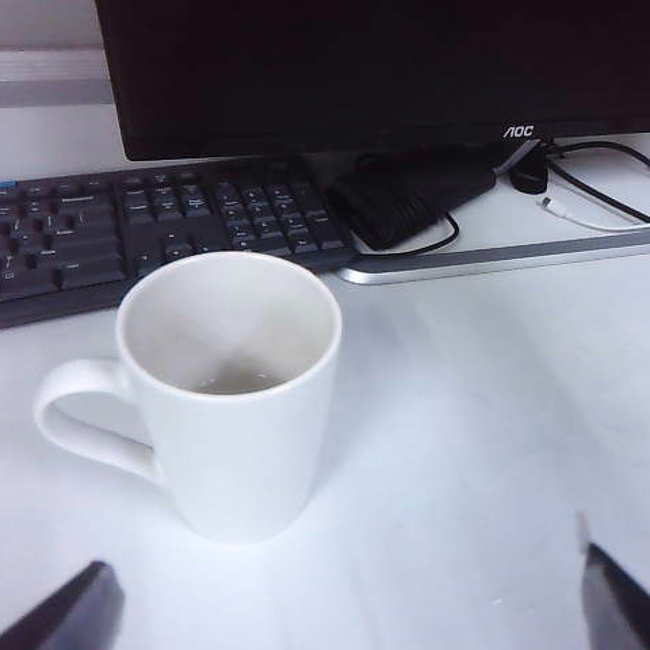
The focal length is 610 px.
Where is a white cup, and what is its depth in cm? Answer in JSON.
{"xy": [244, 325], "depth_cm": 29.0}
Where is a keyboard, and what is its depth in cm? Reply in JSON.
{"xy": [54, 247], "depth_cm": 39.6}
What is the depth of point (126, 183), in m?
0.452
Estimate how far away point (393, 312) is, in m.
0.434
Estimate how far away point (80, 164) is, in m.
0.463
